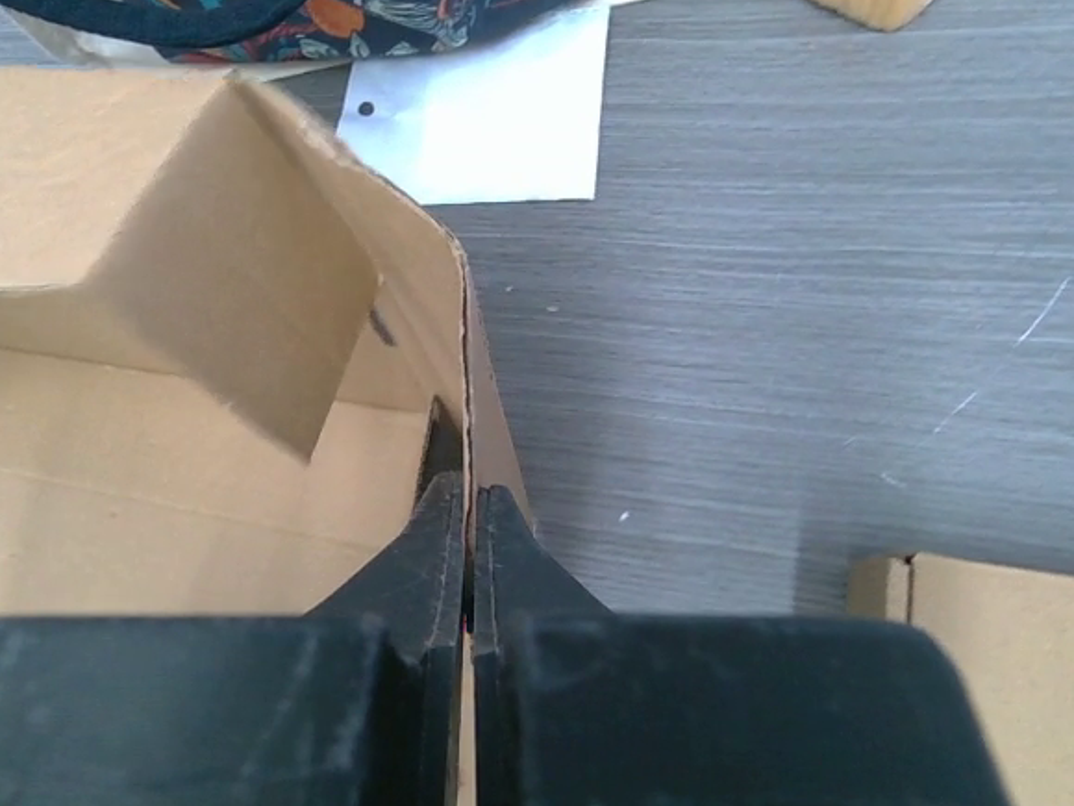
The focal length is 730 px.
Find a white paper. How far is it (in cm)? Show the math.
Pixel: (495, 123)
Endpoints: (342, 111), (600, 103)
Size in the image = √((600 − 342)² + (111 − 103)²) = 258 px
Physical size ≈ 12.3 cm
Distance = focal length × physical size / size in the image = 730 × 12.3 / 258 = 34.8 cm
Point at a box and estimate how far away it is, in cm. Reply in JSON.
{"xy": [1002, 621], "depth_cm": 18.5}
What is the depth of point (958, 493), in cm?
24.9
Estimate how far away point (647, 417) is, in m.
0.283
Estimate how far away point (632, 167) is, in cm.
30.8
